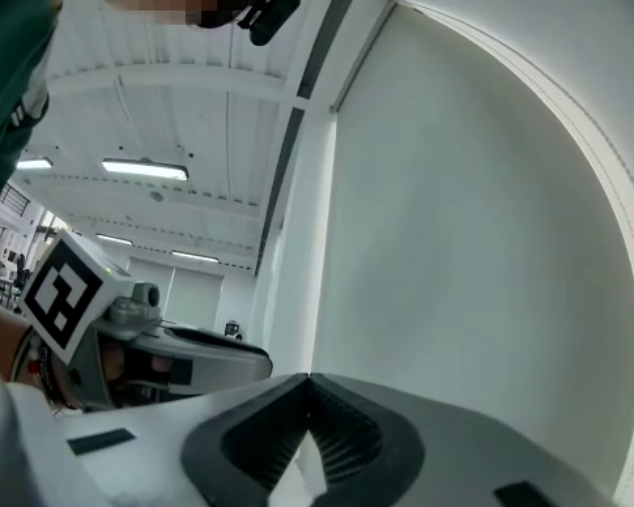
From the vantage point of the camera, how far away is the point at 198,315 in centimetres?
462.2

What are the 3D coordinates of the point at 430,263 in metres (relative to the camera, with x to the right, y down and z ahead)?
(0.177, 0.013, 0.285)

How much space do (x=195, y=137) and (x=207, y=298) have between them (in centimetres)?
431.0

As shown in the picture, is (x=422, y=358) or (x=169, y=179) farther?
(x=169, y=179)

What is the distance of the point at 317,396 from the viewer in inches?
3.51

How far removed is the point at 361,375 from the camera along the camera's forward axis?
367mm

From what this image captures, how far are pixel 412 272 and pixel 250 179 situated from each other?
7.990 ft

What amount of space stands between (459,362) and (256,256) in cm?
418.0

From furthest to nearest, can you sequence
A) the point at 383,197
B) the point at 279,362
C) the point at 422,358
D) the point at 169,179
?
the point at 169,179, the point at 279,362, the point at 383,197, the point at 422,358

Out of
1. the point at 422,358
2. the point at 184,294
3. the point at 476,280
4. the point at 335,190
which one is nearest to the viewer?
the point at 476,280

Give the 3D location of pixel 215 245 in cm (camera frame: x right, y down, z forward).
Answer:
(-222.7, -21.0, 404.5)

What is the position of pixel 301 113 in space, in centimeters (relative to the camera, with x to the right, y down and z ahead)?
(-12.3, -115.6, 145.5)

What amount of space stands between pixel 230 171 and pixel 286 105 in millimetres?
1219

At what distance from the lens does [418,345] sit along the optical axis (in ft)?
0.866

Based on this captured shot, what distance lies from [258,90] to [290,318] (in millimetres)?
1544

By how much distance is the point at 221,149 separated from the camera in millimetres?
1897

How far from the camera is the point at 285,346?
624 mm

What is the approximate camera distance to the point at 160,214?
306.1cm

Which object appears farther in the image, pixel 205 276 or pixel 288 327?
pixel 205 276

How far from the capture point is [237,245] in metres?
4.064

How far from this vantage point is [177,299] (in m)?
4.589

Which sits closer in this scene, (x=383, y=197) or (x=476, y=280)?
(x=476, y=280)

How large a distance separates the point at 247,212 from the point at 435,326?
287.7 cm
